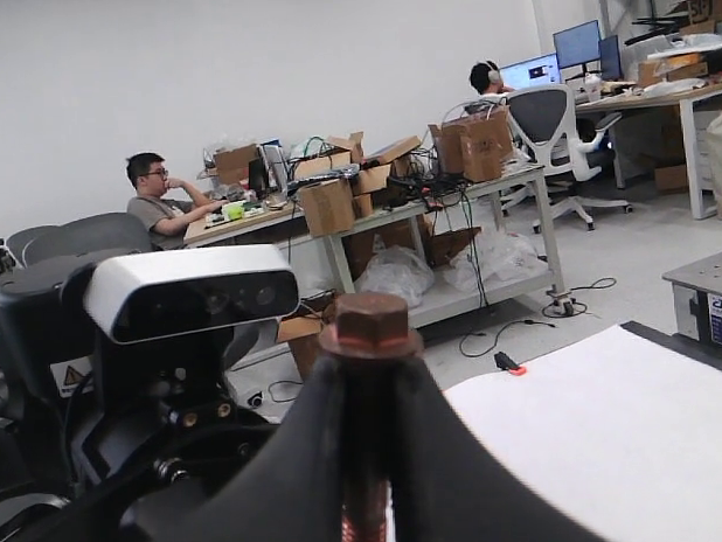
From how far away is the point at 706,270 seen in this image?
78.2 cm

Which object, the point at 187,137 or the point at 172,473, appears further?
the point at 187,137

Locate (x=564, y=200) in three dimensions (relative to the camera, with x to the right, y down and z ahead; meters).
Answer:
(1.392, -0.483, 3.873)

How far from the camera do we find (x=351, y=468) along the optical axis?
0.106 metres

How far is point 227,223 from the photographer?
2.993 metres

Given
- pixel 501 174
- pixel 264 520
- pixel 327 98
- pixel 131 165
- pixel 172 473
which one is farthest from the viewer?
pixel 327 98

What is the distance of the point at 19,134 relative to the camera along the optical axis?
359.3 centimetres

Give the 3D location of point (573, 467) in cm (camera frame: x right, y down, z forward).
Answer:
(20.9, 19.3, 57.0)

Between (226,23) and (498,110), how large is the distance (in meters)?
2.214

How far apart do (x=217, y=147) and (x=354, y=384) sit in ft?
13.064

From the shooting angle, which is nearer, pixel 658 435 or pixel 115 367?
pixel 115 367

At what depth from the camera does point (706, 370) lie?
658mm

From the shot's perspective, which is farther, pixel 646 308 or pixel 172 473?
pixel 646 308

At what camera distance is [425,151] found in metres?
2.680

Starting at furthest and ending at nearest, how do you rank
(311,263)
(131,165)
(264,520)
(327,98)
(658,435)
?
1. (327,98)
2. (131,165)
3. (311,263)
4. (658,435)
5. (264,520)

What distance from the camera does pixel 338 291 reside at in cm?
265.9

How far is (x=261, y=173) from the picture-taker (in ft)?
11.904

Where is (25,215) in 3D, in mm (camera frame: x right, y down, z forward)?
(-2162, -359, 3710)

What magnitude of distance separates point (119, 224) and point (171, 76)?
165.4 centimetres

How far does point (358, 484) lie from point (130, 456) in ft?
0.408

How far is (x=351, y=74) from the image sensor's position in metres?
4.066

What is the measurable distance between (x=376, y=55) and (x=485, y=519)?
4332 millimetres

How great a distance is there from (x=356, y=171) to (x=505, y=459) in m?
1.880
